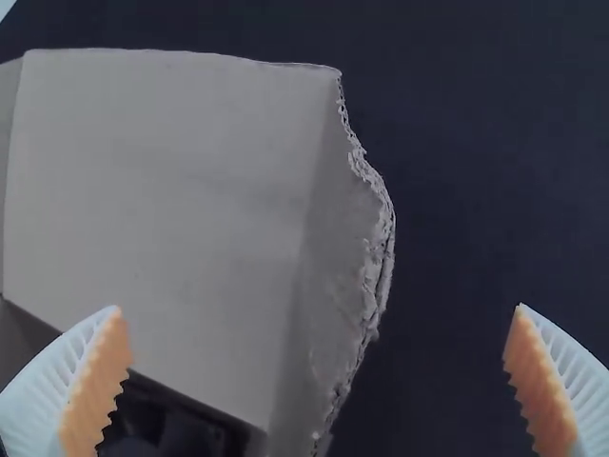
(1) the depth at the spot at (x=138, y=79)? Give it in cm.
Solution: 18.9
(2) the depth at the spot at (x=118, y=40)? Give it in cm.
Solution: 43.4
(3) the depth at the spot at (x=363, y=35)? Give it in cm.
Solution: 36.4
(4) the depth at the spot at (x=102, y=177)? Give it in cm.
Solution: 20.1
